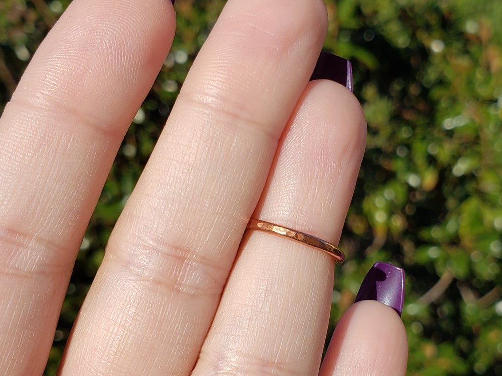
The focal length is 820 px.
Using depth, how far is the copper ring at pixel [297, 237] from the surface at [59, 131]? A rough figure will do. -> 40 mm.
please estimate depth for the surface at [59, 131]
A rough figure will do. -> 121 mm.
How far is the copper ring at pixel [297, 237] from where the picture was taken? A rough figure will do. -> 130 mm.
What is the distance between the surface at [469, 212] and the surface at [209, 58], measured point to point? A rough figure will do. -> 67 mm.
